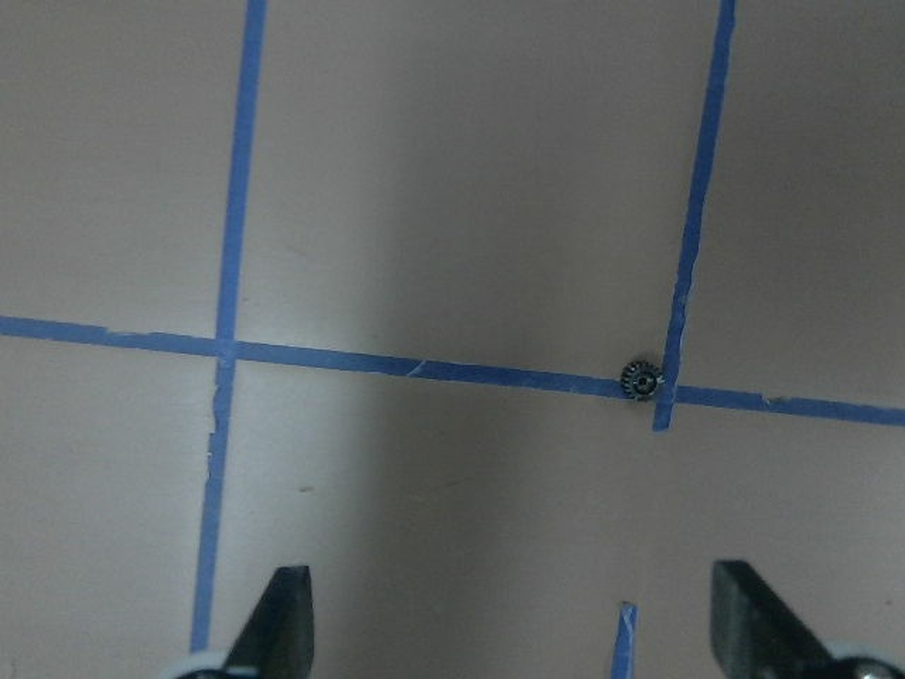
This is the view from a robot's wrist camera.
Along the approach direction, how far is the small black bearing gear past the fingertips?
(a) 8.0 inches
(b) 54.6 inches
(c) 15.1 inches
(d) 28.8 inches
a
Sideways, where's the small black bearing gear compared to the fingertips?
(a) left by 3.5 inches
(b) right by 3.5 inches
b
